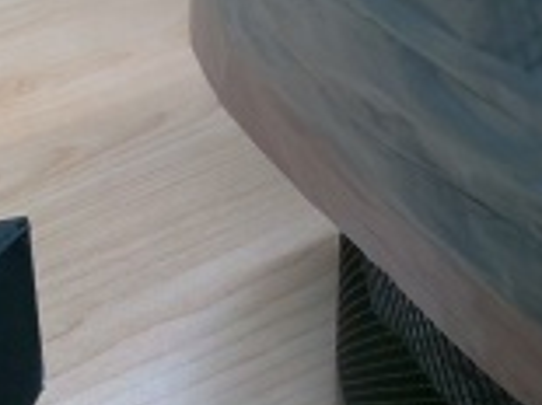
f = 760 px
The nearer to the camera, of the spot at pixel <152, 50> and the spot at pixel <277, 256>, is the spot at pixel <277, 256>.
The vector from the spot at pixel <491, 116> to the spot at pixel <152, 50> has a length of 12 inches.
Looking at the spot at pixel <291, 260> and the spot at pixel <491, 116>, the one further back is the spot at pixel <291, 260>.
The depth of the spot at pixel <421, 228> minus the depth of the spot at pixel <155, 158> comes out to -8 inches.
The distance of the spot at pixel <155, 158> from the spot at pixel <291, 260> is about 3 inches.
